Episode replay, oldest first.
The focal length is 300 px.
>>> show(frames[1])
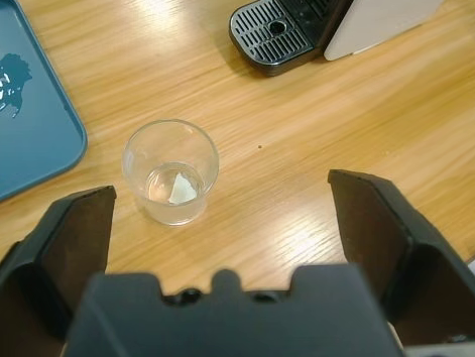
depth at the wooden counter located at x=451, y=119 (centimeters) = 39.1
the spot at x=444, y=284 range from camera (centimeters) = 7.2
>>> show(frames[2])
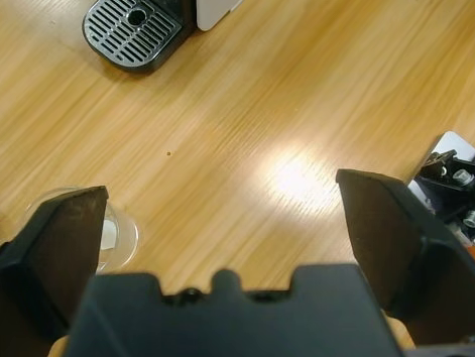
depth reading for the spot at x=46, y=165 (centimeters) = 29.4
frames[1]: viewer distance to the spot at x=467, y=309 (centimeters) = 6.5
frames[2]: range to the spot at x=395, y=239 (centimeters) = 8.6
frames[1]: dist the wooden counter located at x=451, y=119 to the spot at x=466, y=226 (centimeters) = 13.4
